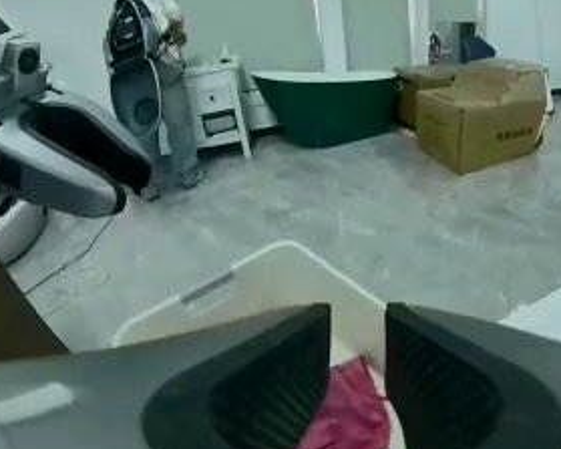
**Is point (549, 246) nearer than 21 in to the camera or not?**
No

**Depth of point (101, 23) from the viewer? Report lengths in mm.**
2485 mm

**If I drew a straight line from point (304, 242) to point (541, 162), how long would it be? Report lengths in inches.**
72.6 in

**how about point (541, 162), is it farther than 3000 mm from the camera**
No

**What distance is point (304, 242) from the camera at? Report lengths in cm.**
160.9 cm

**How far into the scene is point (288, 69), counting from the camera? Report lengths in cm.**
292.3 cm

